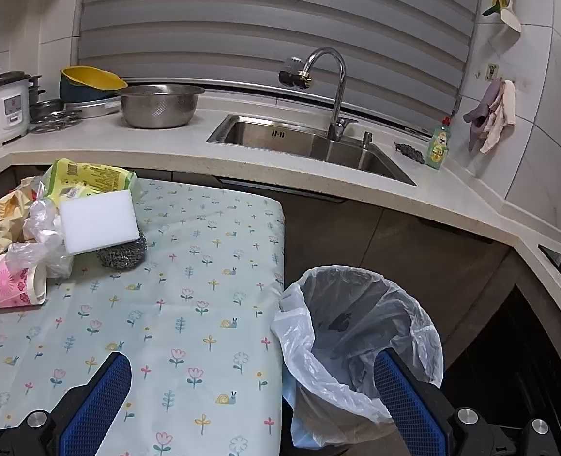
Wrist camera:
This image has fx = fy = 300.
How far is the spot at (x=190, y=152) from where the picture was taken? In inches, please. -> 25.1
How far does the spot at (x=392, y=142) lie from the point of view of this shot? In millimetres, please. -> 1180
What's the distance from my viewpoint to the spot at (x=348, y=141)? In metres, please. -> 1.095
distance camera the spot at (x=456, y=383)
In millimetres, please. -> 879
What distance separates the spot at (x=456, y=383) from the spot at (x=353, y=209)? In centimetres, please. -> 79.9
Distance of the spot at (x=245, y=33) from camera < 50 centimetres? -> No
